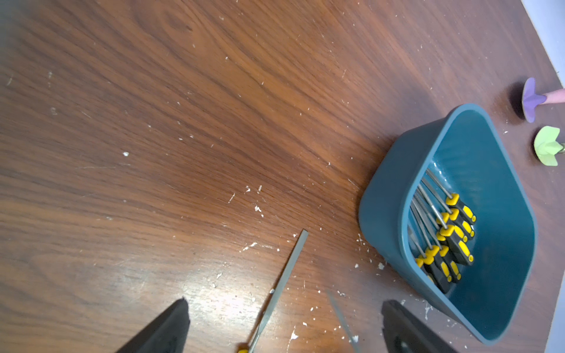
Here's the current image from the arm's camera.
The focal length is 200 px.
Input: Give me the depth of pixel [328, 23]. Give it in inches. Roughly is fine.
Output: about 8 in
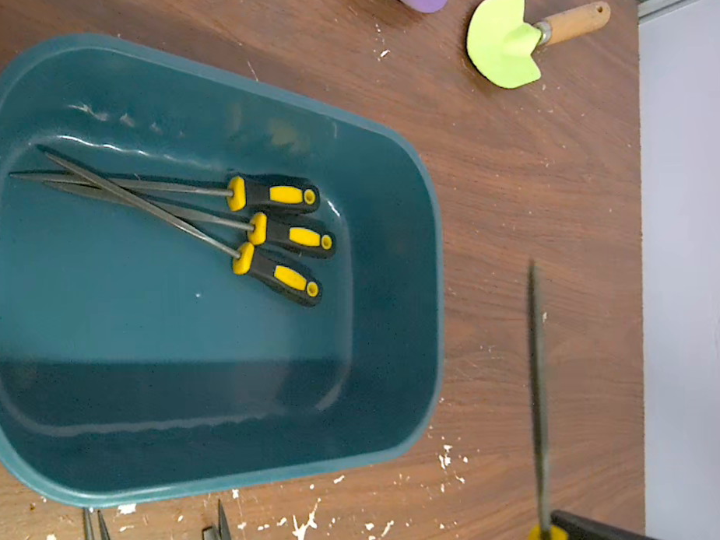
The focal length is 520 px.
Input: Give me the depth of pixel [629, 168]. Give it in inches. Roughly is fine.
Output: about 29 in
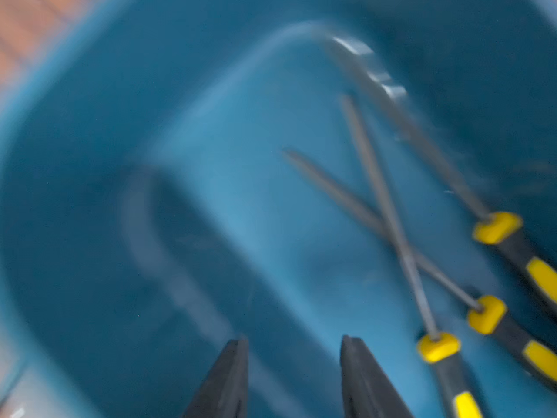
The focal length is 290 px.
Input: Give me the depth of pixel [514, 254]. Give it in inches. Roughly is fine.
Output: about 6 in
